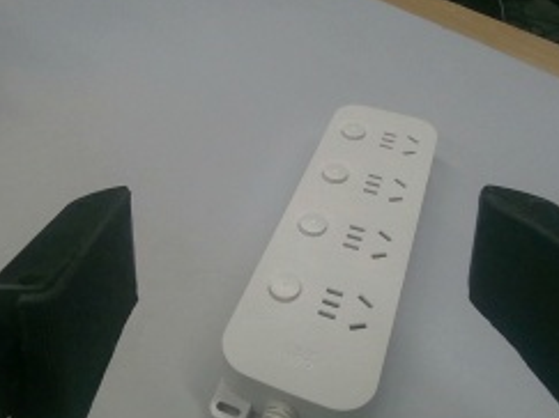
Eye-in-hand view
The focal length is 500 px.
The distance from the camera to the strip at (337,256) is 9.8 in.
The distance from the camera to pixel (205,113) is 15.0 in.
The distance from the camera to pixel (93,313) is 3.0 in.
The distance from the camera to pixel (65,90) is 15.4 in.
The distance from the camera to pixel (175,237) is 11.5 in.
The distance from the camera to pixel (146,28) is 18.5 in.
